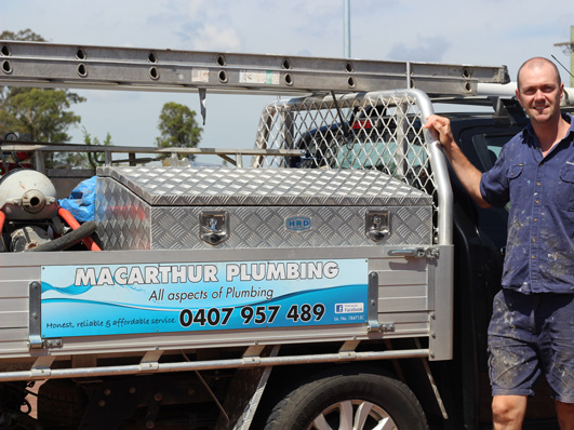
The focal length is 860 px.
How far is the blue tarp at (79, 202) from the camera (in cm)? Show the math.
Opposite edges: (83, 180), (83, 222)
True size: about 21.6 cm
Apparent size = 222 - 180 = 42 px
Distance from the camera = focal length * true size / apparent size = 860 * 21.6 / 42 = 442.3 cm
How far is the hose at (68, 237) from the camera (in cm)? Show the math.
Opposite edges: (33, 251), (95, 222)
True size: about 31.8 cm
Apparent size = sqrt((95 - 33)^2 + (251 - 222)^2) = 68 px
Distance from the camera = focal length * true size / apparent size = 860 * 31.8 / 68 = 402.2 cm
